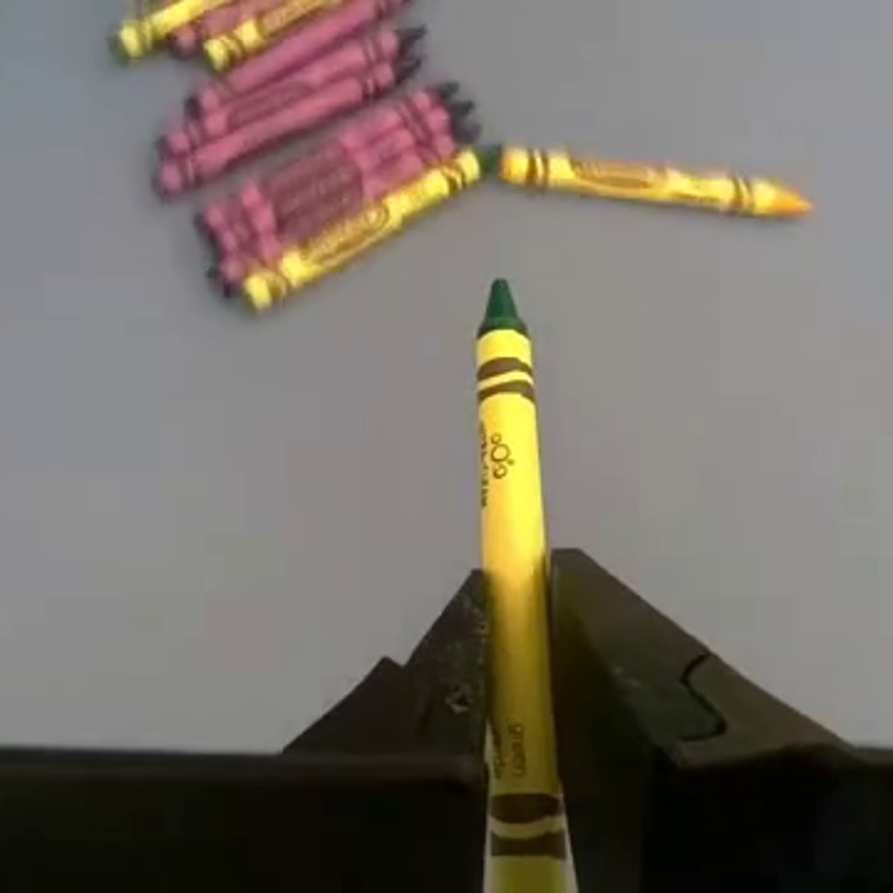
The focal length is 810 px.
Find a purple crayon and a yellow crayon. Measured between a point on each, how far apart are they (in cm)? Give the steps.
Purple crayon: pixel (370, 125), depth ≈ 22.9 cm
Yellow crayon: pixel (636, 182), depth ≈ 22.9 cm
Gap across the image ≈ 7.8 cm
Depth gap = 22.9 − 22.9 = 0.0 cm
Total distance = √(gap across the image² + depth gap²) = √(7.8² + 0.0²) = 7.8 cm
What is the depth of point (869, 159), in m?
0.248
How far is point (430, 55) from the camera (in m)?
0.249
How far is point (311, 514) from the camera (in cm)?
19.3
